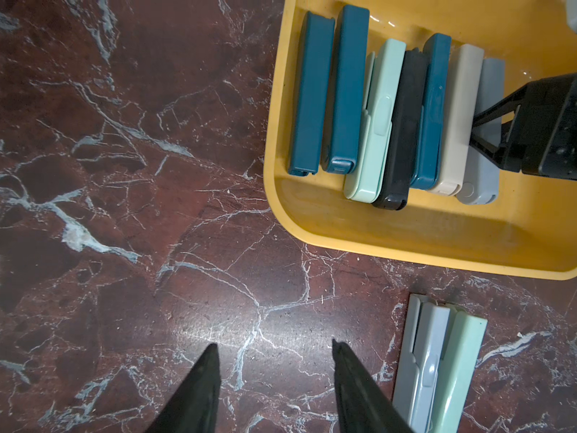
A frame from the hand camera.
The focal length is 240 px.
Prompt: Operator question: is the yellow tray located at (x=535, y=233) on the right of the gripper?
Response: yes

Prompt: How far does the TCP still need to travel forward to reach the level of the yellow tray located at (x=535, y=233)? Answer in m. Reply in plain English.
Response: Only counting the approach direction, the yellow tray located at (x=535, y=233) is forward of the fingertip plane by 0.186 m.

